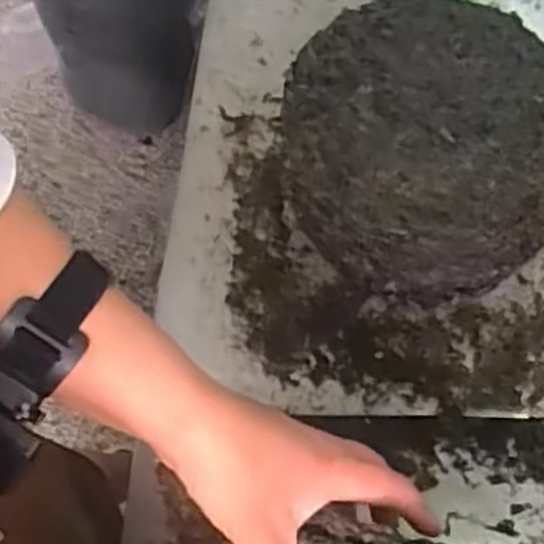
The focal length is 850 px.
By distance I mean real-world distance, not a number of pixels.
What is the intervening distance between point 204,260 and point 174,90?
2.684 ft

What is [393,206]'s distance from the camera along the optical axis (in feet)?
1.814

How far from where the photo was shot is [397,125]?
0.578 meters

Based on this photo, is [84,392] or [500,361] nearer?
[84,392]

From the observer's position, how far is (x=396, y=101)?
0.585 meters

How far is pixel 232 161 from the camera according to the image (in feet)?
2.309

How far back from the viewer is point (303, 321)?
0.634 m

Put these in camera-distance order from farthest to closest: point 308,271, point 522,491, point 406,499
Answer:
point 308,271 > point 522,491 > point 406,499

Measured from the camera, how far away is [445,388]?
0.600 metres

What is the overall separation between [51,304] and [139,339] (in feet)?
0.133

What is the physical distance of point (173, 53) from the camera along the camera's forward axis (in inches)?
53.00

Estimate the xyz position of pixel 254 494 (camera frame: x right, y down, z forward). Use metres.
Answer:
(-0.008, 0.098, 0.377)

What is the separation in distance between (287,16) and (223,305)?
29.8 cm

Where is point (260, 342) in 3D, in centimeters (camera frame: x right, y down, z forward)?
(-0.8, 5.2, 62.3)

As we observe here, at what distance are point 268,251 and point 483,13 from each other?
24.2 centimetres

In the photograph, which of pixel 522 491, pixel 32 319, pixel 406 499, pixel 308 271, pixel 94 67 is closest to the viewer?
pixel 32 319

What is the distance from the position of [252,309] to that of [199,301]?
41 millimetres

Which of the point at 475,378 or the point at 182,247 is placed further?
the point at 182,247

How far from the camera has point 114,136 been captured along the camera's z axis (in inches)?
62.17

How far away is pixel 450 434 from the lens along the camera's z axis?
598mm

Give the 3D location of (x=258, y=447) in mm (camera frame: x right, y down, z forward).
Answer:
(-6, 79, 382)

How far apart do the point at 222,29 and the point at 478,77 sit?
0.937 ft

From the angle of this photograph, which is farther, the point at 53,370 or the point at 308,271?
the point at 308,271
